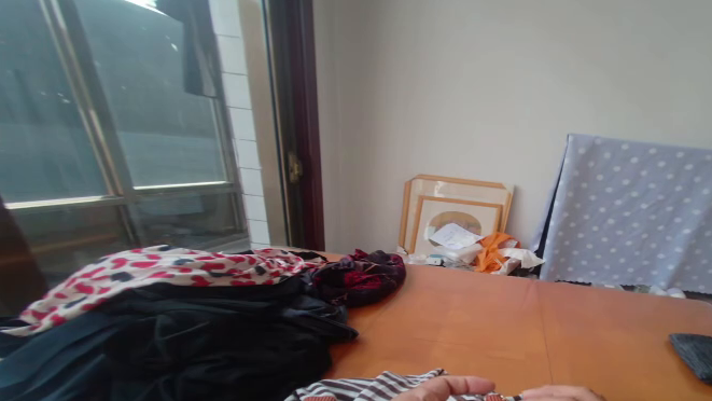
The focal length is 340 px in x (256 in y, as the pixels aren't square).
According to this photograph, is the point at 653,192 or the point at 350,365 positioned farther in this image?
the point at 653,192

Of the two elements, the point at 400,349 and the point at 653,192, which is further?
the point at 653,192

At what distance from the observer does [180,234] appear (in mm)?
1924

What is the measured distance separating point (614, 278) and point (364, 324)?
3.907 feet

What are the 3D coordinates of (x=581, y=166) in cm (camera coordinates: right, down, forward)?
(77.2, -19.1, 112.4)

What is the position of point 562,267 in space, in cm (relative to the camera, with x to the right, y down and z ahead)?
(79.7, 32.7, 119.3)

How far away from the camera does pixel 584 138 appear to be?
111.4cm

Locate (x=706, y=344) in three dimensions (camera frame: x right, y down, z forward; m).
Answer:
(0.568, 0.300, 0.374)

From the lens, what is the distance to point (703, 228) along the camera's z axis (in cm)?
98.0

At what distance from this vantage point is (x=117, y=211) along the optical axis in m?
2.825

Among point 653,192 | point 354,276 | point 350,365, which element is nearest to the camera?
point 350,365

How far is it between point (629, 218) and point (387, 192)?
107.4cm

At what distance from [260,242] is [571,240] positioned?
1.355 m

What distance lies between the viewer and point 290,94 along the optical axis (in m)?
1.460

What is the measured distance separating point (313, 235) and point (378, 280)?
1002 millimetres

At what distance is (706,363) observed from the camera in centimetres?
32.1

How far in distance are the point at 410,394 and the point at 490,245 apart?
45.23 inches

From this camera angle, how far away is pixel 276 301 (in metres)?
0.533

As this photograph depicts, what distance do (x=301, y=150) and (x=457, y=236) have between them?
2.361 feet

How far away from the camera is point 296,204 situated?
1577 mm

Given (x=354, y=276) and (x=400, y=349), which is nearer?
(x=400, y=349)

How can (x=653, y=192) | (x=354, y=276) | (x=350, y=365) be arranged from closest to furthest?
(x=350, y=365) → (x=354, y=276) → (x=653, y=192)

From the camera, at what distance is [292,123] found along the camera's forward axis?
4.872 ft
